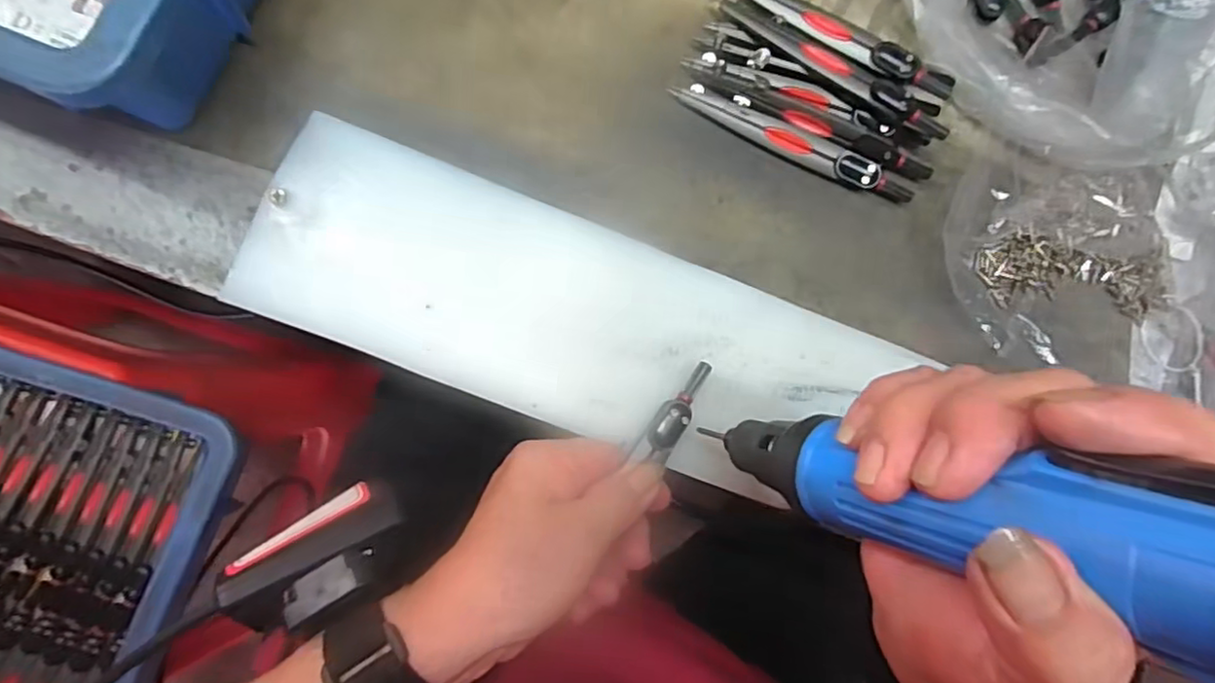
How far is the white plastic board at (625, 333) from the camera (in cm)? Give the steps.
Endpoints: (270, 182), (843, 413)
Real size ≈ 28.2 cm
Apparent size = √((843 - 270)² + (413 - 182)²) = 618 px
Focal length ≈ 640 px
Distance = focal length · real size / apparent size = 640 · 28.2 / 618 = 29.2 cm
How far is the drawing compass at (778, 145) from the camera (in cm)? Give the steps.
Endpoints: (676, 88), (911, 200)
Real size ≈ 13.0 cm
Apparent size = √((911 - 676)² + (200 - 88)²) = 260 px
Distance = focal length · real size / apparent size = 640 · 13.0 / 260 = 32.0 cm
